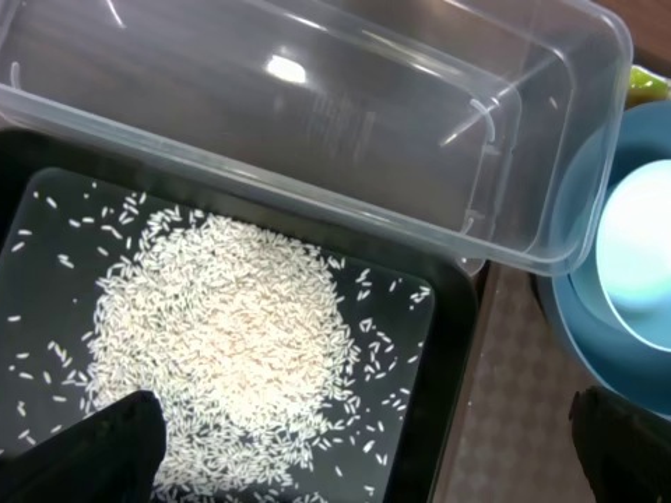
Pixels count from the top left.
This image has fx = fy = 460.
Operator: Tell me the distance between the point at (586, 171) and the point at (81, 435). (in cm)
Robot: ~21.9 cm
Operator: Report the depth value at the point at (178, 337). (in cm)
Robot: 26.5 cm from the camera.
Operator: Is the point at (308, 468) less than 20 cm out from the lens?
Robot: no
